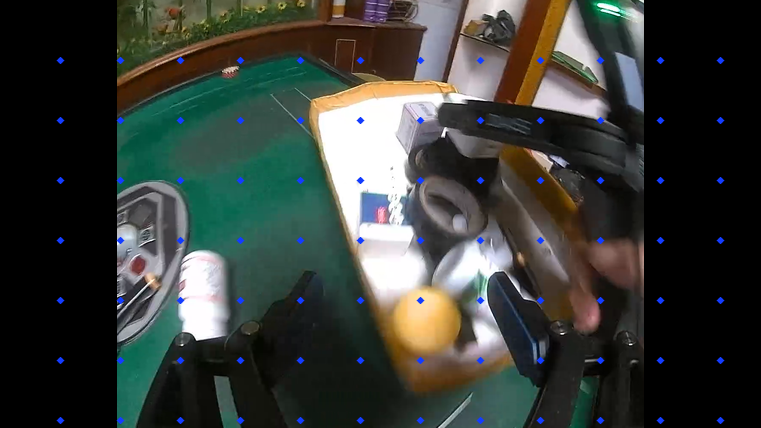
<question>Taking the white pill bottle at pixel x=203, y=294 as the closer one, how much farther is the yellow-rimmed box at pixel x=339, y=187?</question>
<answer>0.056 metres.</answer>
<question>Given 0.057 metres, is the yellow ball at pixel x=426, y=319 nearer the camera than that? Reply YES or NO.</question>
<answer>NO.</answer>
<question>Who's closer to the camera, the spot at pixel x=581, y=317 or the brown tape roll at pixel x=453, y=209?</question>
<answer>The spot at pixel x=581, y=317.</answer>
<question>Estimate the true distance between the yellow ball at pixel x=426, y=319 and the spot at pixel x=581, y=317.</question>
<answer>0.085 metres.</answer>
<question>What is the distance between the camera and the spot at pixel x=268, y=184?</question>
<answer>0.241 metres.</answer>
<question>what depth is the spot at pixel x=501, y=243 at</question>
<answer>0.183 metres.</answer>
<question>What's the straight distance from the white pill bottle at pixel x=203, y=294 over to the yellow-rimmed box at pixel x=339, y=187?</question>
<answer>0.119 metres.</answer>
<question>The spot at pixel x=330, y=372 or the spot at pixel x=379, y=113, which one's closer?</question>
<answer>The spot at pixel x=330, y=372.</answer>
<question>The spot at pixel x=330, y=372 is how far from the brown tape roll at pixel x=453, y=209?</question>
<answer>0.137 metres.</answer>
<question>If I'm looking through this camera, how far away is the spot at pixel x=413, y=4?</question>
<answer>1.204 metres.</answer>
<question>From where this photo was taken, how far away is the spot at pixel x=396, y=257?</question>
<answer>0.165 metres.</answer>
